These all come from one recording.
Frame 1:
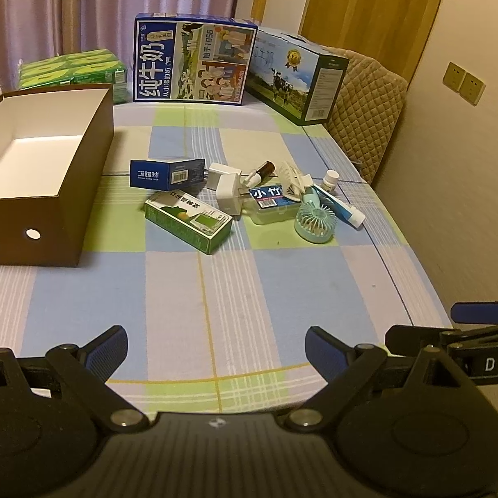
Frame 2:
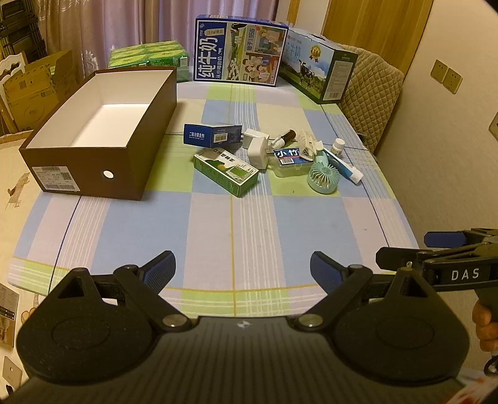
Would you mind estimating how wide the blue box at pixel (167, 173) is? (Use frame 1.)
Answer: Approximately 4.1 centimetres
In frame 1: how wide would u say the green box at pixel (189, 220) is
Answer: Approximately 6.1 centimetres
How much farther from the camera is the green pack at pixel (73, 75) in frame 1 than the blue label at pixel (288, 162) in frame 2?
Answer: 10.6 centimetres
